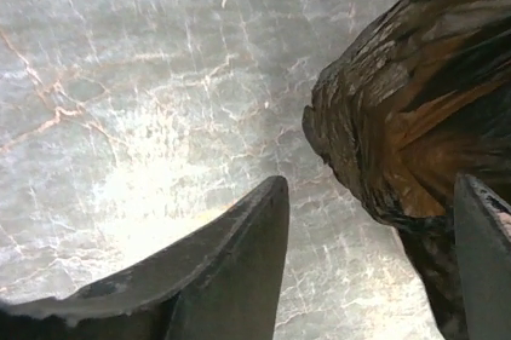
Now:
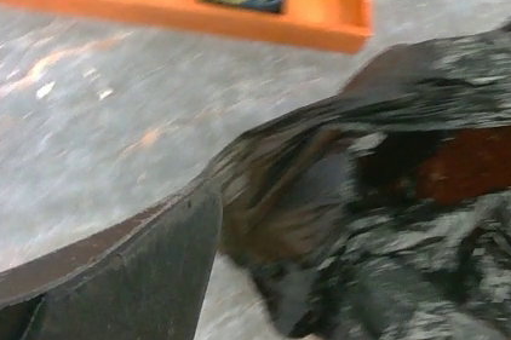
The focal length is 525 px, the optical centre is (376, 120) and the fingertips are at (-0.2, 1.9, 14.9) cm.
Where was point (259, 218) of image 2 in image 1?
[420, 133]
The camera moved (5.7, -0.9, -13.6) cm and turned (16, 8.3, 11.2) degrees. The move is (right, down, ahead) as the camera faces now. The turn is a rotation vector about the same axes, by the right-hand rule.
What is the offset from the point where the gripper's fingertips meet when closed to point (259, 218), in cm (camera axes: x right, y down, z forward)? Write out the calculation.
In image 1: (420, 133)
Lens distortion: small
With the camera's turn undone = (420, 133) rotated by (-16, -8.3, -11.2) degrees = (361, 282)
Parallax in x = 361 − 259 = 102 px
Pixels from centre = 361 − 376 = -15 px
Depth = (focal length × move right − pixels from centre × move ahead) ÷ parallax = (525 × 5.7 − (-15) × (-13.6)) ÷ 102 = (2992.5 − 204) ÷ 102 = 2788.5 ÷ 102 = 27.3 cm
Right of the camera = (x − centre x) × depth ÷ focal length = (259 − 376) × 27.3 ÷ 525 = -6.1 cm
Down from the camera = (y − centre y) × depth ÷ focal length = (218 − 120) × 27.3 ÷ 525 = 5.1 cm
Offset = (right, down, depth) − fingertips = (-6.1, 5.1, 27.3) − (-0.2, 1.9, 14.9) = (-5.9, 3.2, 12.4) cm
Would closing now pinch that exact spot? no
